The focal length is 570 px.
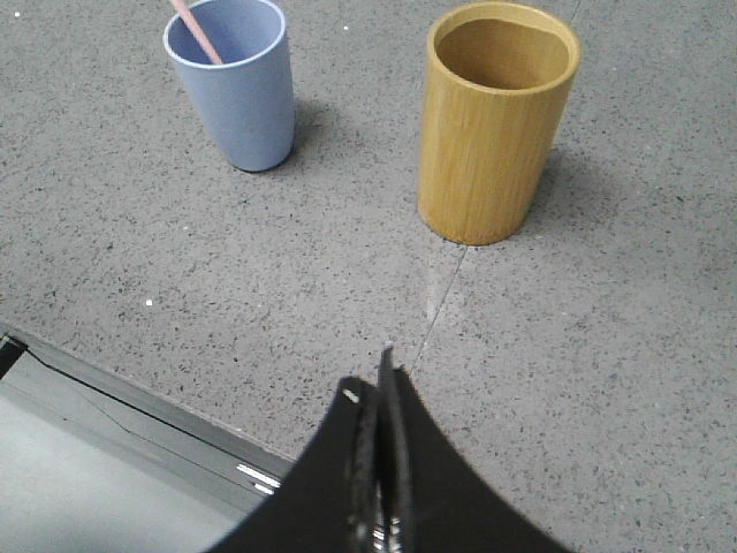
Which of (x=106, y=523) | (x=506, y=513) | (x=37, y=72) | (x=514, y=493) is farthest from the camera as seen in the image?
(x=106, y=523)

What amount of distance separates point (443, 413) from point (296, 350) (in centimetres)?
9.7

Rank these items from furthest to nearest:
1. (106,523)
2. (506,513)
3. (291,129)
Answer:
(106,523) > (291,129) > (506,513)

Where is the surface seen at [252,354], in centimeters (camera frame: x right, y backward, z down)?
(-6.9, -35.1, 5.6)

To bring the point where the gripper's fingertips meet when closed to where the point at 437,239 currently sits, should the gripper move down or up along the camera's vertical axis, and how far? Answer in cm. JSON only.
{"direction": "up", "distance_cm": 4.9}

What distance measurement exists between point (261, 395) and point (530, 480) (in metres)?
0.157

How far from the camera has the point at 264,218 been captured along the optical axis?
0.413 m

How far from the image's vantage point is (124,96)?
1.624 ft

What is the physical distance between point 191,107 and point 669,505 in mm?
441

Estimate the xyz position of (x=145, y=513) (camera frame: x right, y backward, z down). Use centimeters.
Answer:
(-40.0, -104.5, 45.7)

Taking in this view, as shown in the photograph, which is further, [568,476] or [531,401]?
[531,401]

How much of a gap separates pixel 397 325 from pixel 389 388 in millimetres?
255

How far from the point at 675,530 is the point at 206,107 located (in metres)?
0.365

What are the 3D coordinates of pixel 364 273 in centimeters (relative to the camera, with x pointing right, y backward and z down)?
(0.0, -38.2, 0.7)

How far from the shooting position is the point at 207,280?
0.383 metres

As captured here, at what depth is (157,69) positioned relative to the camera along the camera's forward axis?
515 mm

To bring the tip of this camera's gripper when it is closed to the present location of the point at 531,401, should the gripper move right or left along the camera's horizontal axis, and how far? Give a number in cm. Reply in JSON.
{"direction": "right", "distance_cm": 9.3}

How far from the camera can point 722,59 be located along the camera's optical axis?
49.6 cm

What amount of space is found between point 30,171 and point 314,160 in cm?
22.3

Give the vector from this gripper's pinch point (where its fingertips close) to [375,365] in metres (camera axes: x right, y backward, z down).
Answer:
(0.004, -0.227, 0.030)

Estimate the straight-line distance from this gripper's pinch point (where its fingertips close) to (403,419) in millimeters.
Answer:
25

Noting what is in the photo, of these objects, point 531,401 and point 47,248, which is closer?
point 531,401

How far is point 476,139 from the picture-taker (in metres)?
0.313

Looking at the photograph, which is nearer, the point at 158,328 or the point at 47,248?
the point at 158,328

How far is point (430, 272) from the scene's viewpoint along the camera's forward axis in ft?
1.248

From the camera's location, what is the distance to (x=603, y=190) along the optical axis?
0.416 m

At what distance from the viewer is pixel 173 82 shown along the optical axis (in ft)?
1.654
